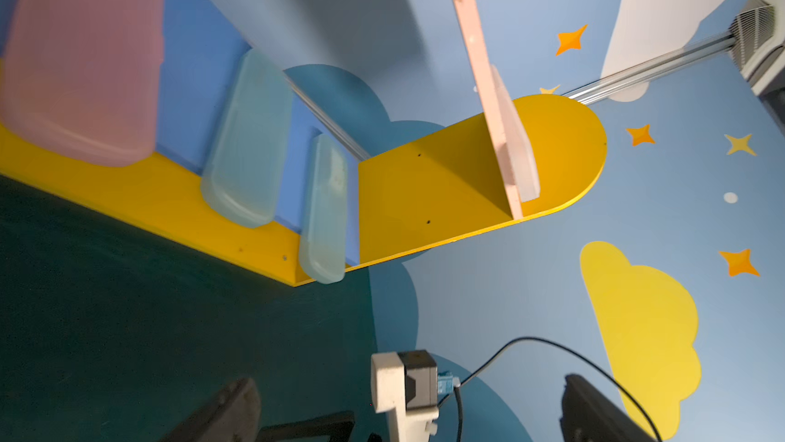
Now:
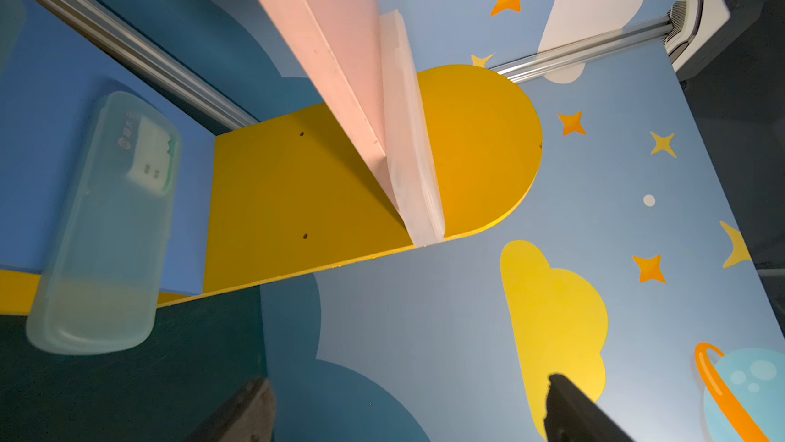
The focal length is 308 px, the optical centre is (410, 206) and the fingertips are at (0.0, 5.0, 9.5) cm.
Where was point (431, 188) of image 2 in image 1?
[532, 161]
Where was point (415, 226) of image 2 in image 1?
[522, 183]
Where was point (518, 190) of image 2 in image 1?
[591, 174]
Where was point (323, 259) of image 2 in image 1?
[443, 236]
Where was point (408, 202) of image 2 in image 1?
[519, 166]
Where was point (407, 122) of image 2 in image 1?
[515, 122]
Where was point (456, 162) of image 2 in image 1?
[539, 160]
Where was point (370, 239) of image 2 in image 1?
[477, 219]
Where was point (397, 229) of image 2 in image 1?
[498, 211]
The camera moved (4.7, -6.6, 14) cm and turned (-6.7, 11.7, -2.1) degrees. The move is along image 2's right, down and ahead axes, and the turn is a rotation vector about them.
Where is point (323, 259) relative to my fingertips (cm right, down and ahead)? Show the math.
In image 1: (443, 236)
Lens distortion: small
Corrected for the turn = (443, 236) rotated by (6.7, -11.7, 2.1) degrees = (379, 200)
Parallax in y = 200 − 259 = -59 px
Pixels from centre = 200 − 206 = -6 px
Depth = (focal length × move down − pixels from centre × move ahead) / parallax = (308 × (-6.6) − (-6) × 14) / (-59) = (-2032.8 − (-84)) / (-59) = -1948.8 / (-59) = 33.0 cm
Right of the camera ≈ -9.3 cm
Down from the camera ≈ 5.3 cm
Offset = (right, down, depth) − fingertips = (-9.3, 5.3, 33.0) − (0.0, 5.0, 9.5) = (-9.3, 0.3, 23.5) cm
Between the fingers? no
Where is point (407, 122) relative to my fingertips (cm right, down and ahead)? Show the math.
In image 1: (515, 122)
Lens distortion: small
Corrected for the turn = (515, 122) rotated by (6.7, -11.7, 2.1) degrees = (455, 90)
Parallax in x = 455 − 407 = 48 px
Pixels from centre = 455 − 410 = 45 px
Depth = (focal length × move right − pixels from centre × move ahead) / parallax = (308 × 4.7 − 45 × 14) / 48 = (1447.6 − 630) / 48 = 817.6 / 48 = 17.0 cm
Right of the camera ≈ -0.1 cm
Down from the camera ≈ -4.4 cm
Offset = (right, down, depth) − fingertips = (-0.1, -4.4, 17.0) − (0.0, 5.0, 9.5) = (-0.1, -9.4, 7.5) cm
Between the fingers? no
